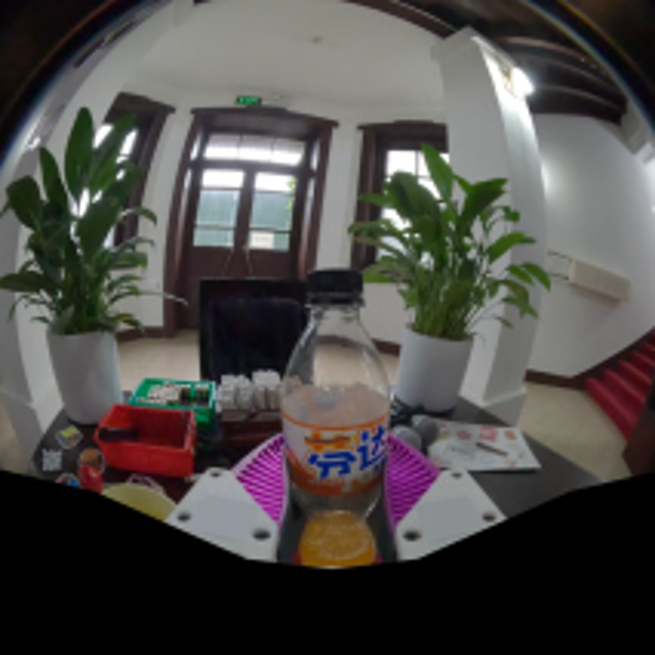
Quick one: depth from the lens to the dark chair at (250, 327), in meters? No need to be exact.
0.8m
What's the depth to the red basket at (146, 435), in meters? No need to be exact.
0.3m
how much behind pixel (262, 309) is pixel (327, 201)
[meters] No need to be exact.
2.2m
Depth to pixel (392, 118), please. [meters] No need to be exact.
2.7m
